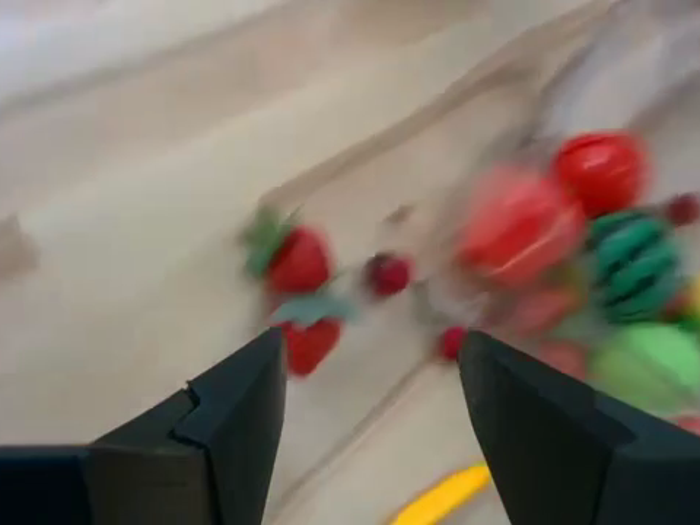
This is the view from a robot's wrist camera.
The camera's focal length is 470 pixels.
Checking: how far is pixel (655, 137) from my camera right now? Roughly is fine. About 38 cm from the camera.
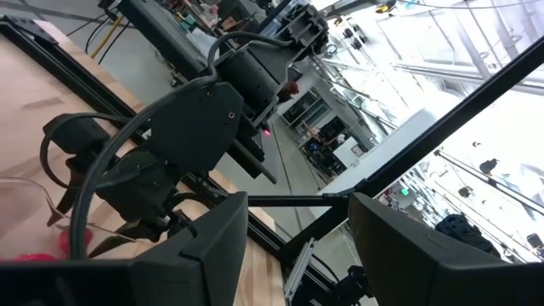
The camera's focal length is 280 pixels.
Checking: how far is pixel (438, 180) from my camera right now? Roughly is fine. About 392 cm from the camera.
